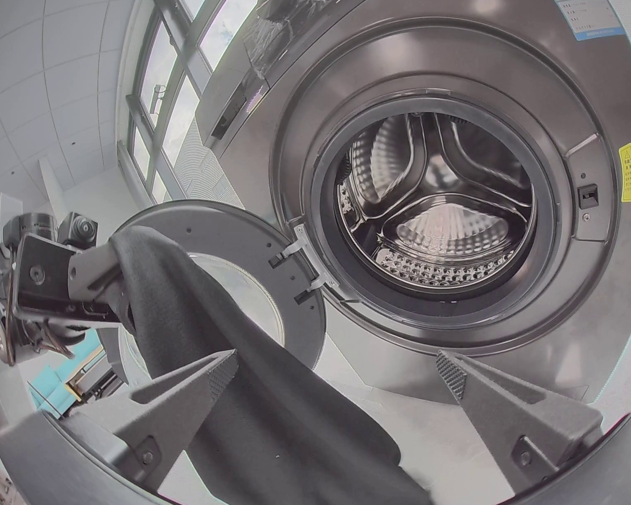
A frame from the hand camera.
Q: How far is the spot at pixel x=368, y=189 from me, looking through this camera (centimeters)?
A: 58.1cm.
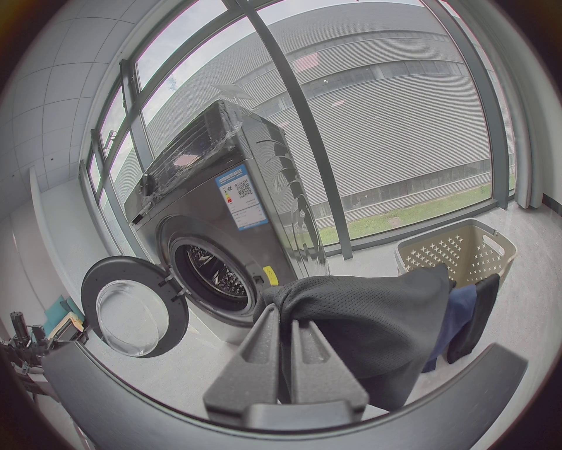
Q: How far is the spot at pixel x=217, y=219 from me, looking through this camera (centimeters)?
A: 30.3cm.
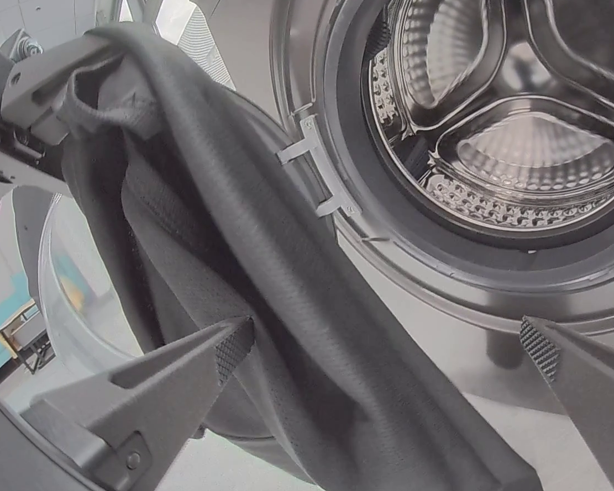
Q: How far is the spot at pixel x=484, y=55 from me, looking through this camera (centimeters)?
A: 32.2cm.
